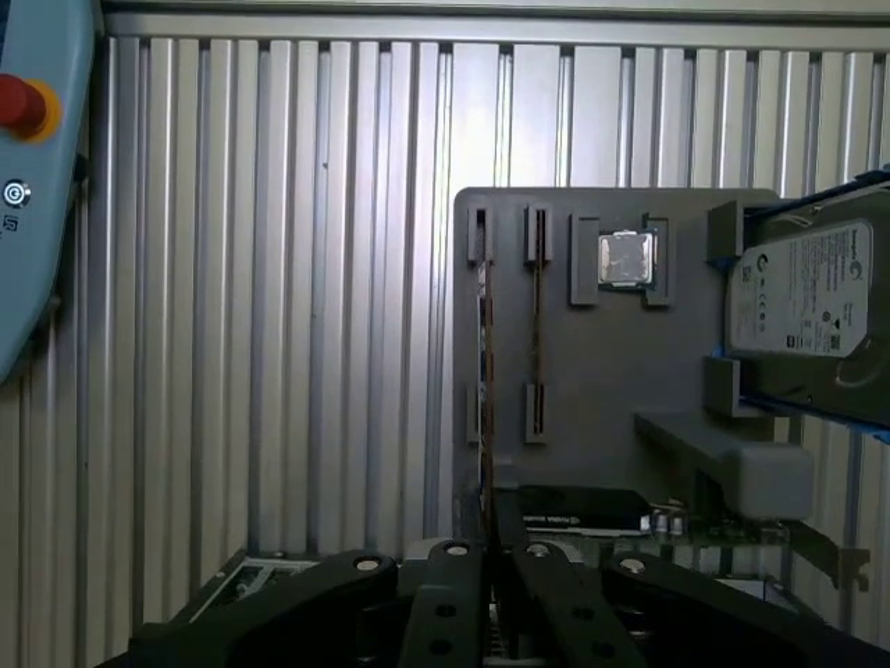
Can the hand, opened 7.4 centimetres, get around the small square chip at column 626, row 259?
Yes
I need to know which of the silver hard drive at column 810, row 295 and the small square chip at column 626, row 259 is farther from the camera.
small square chip
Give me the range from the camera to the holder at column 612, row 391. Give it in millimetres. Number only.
350
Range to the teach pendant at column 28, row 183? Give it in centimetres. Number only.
32.2
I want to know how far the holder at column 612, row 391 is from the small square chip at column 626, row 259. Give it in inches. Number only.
3.3
